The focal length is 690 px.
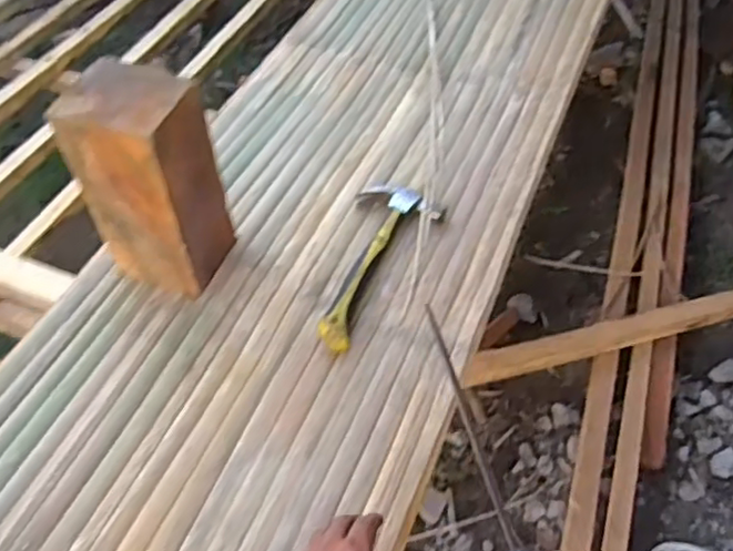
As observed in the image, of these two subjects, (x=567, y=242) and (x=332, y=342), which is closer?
(x=332, y=342)

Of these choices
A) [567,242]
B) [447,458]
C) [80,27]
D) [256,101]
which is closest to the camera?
[256,101]

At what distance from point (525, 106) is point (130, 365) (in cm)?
68.5

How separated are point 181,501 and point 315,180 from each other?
47.5 centimetres

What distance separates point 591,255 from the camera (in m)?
2.017

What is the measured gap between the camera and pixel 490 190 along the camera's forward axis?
95.0 cm

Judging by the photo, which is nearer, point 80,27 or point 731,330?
point 731,330

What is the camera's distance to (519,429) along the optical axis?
166.1 centimetres

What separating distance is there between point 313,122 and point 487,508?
0.942 meters

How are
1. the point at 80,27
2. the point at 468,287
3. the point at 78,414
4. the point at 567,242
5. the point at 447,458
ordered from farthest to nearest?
the point at 80,27 → the point at 567,242 → the point at 447,458 → the point at 468,287 → the point at 78,414

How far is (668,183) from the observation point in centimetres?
207.9

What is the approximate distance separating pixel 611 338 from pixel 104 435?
1311 mm

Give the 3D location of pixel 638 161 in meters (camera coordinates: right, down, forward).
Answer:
(0.866, -0.364, 2.190)

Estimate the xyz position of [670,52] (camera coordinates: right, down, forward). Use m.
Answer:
(1.135, -0.831, 2.564)

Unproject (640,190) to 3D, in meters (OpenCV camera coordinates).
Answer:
(0.837, -0.261, 2.099)

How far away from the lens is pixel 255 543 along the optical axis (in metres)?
0.657

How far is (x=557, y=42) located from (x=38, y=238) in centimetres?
115.7

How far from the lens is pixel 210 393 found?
76.6 cm

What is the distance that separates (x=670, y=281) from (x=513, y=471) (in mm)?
698

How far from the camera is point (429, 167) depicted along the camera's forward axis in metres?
0.948

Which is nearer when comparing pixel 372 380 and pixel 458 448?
pixel 372 380

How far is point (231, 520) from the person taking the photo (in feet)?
2.212

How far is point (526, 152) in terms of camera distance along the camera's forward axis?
1.001m
